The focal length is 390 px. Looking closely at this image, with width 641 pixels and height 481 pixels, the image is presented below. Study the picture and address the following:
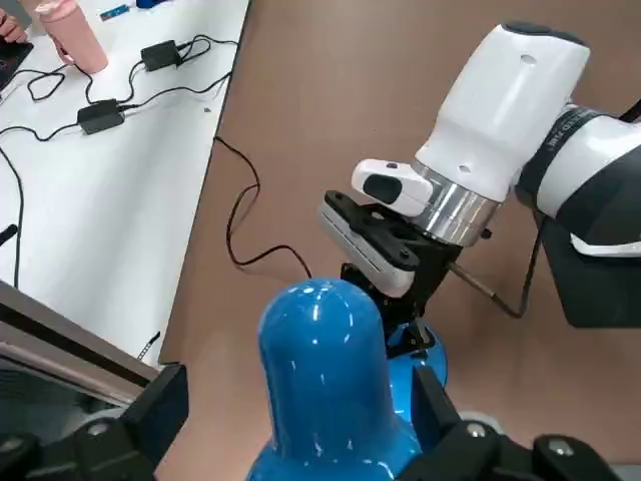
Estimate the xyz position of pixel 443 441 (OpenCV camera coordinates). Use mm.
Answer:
(29, 47, 94)

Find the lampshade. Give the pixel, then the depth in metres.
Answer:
[325,381], 0.150 metres

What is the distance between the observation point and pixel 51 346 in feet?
1.01

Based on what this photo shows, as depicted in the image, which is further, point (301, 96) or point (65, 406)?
point (301, 96)

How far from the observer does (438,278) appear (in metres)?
0.35

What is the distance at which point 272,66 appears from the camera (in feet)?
2.83

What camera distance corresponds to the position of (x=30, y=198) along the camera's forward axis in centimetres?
74.5

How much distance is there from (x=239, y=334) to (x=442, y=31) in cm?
76.3

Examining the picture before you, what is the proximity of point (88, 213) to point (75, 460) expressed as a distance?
719 mm

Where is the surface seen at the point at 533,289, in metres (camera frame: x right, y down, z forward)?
(0.271, 0.055, 0.497)

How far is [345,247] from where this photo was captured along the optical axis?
12.83 inches

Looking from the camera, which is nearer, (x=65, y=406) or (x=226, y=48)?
(x=65, y=406)

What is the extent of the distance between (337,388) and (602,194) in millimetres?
273

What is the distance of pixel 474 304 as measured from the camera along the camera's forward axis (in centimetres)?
49.8

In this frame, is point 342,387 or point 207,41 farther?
point 207,41

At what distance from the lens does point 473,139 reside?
0.30 metres

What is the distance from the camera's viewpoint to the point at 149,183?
28.13 inches

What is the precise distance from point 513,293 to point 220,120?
0.62 meters
